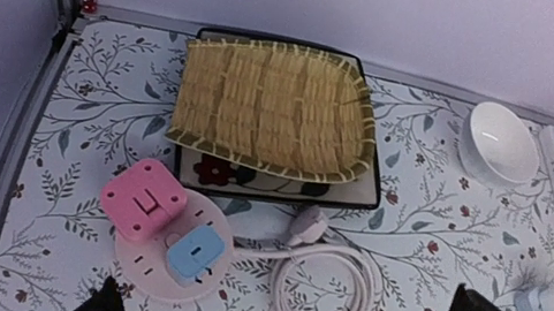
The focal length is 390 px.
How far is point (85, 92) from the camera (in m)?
0.387
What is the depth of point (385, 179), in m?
0.434
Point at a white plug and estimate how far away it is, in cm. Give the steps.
Pixel: (308, 228)
Edges: (290, 245), (323, 212)
Size in the image = sqrt((323 - 290)^2 + (245 - 212)^2) = 47 px
Real size ≈ 4.3 cm
Depth = focal length * real size / size in the image = 390 * 4.3 / 47 = 35.7 cm
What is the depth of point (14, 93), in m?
0.389
